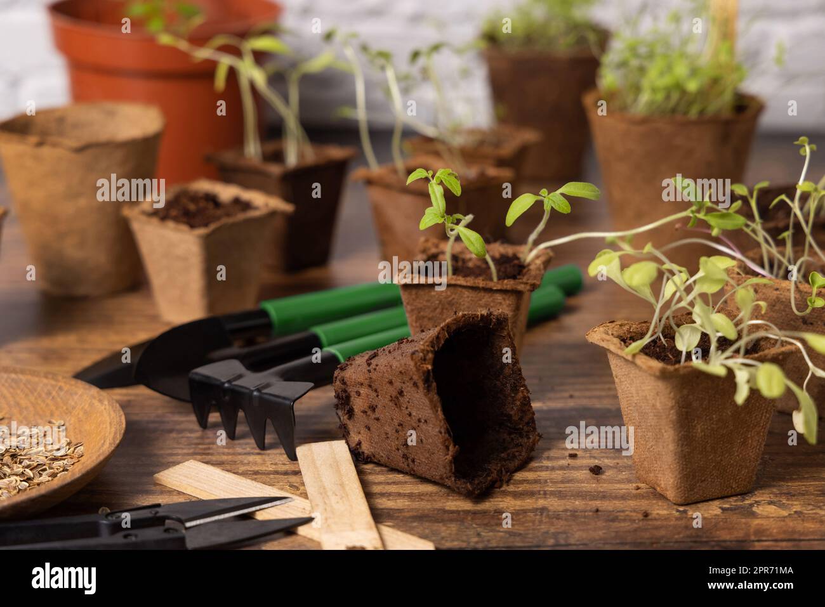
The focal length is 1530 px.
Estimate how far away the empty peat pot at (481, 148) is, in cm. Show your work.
Edges: (404, 141), (524, 169)
True size ≈ 6.6 cm
Size in the image = √((524 − 404)² + (169 − 141)²) = 123 px
Depth = focal length × true size ÷ size in the image = 1530 × 6.6 ÷ 123 = 82.1 cm
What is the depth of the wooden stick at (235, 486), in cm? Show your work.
Edges: (164, 469), (398, 549)
True size ≈ 9.3 cm
Size in the image = √((398 − 164)² + (549 − 469)²) = 247 px
Depth = focal length × true size ÷ size in the image = 1530 × 9.3 ÷ 247 = 57.6 cm
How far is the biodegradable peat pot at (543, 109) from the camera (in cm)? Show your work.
Edges: (541, 51), (541, 182)
True size ≈ 7.8 cm
Size in the image = 182 − 51 = 131 px
Depth = focal length × true size ÷ size in the image = 1530 × 7.8 ÷ 131 = 91.1 cm
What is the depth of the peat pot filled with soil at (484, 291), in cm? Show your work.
Edges: (399, 284), (530, 303)
True size ≈ 5.4 cm
Size in the image = √((530 − 399)² + (303 − 284)²) = 132 px
Depth = focal length × true size ÷ size in the image = 1530 × 5.4 ÷ 132 = 62.6 cm
